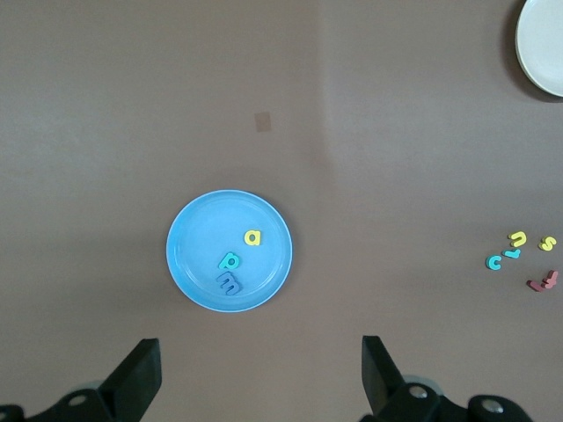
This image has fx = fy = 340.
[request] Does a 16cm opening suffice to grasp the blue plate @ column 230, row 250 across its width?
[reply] no
